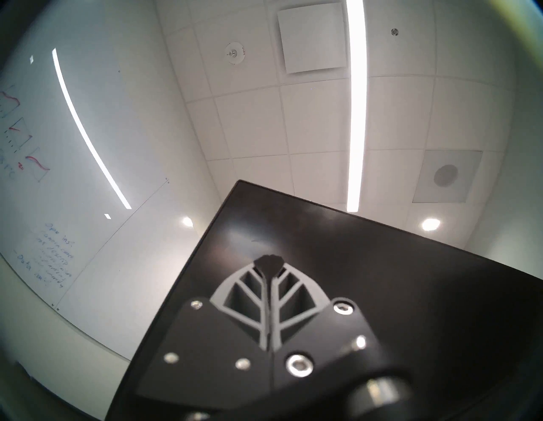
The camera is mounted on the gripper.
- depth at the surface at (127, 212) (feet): 4.2
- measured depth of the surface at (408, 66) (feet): 4.2
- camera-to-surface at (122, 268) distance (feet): 4.1
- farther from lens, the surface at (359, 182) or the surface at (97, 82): surface at (359, 182)
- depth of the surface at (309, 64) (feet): 4.7
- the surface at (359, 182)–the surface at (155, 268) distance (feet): 6.2
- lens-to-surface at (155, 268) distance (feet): 5.0
